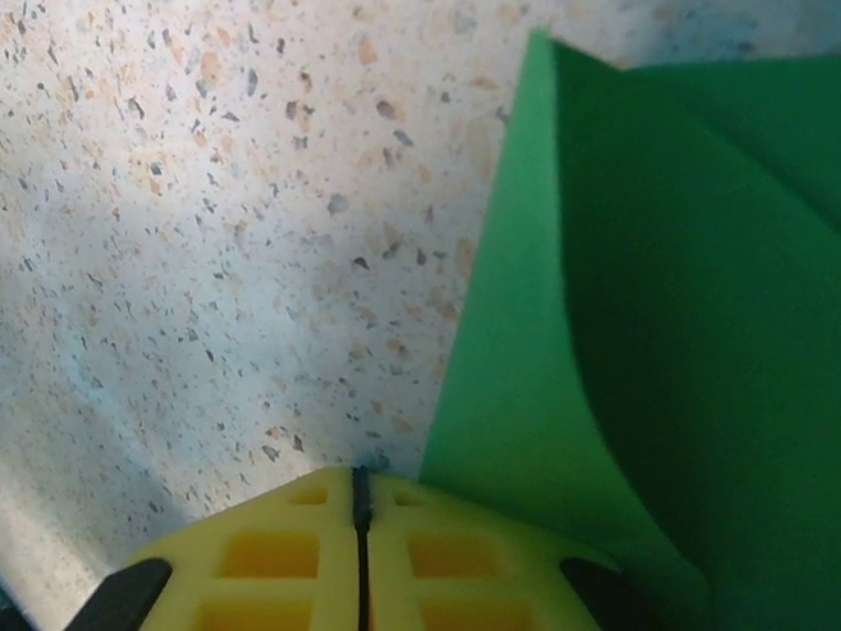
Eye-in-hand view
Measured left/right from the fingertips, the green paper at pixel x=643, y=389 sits 2.6cm to the right.
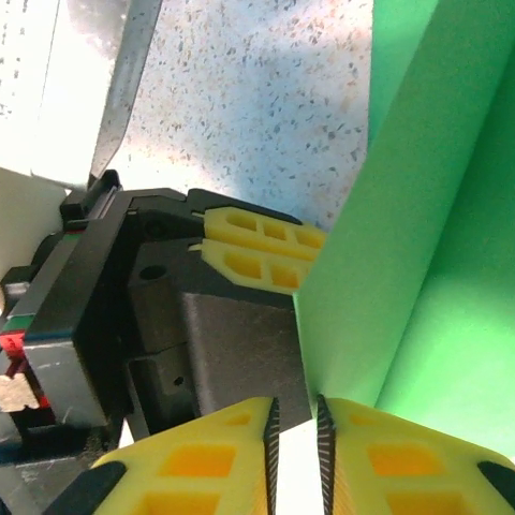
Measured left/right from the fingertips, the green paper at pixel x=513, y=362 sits 5.8cm to the right.
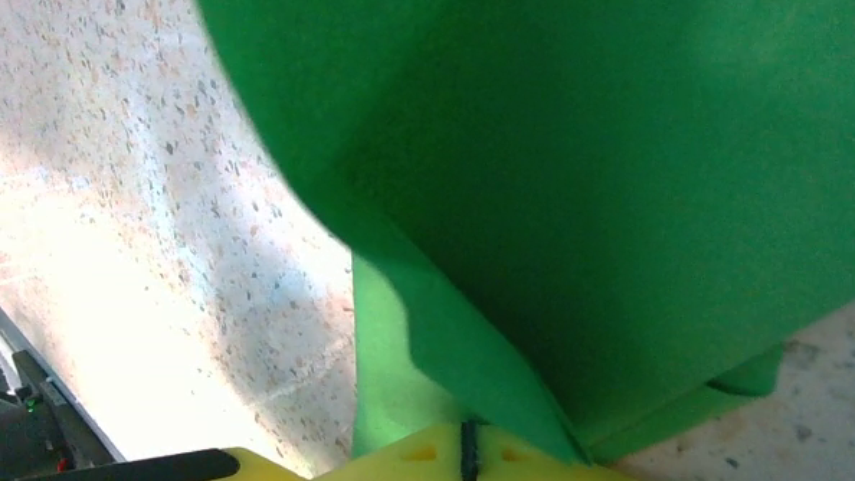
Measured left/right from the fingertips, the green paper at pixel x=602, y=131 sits 1.3cm to the right.
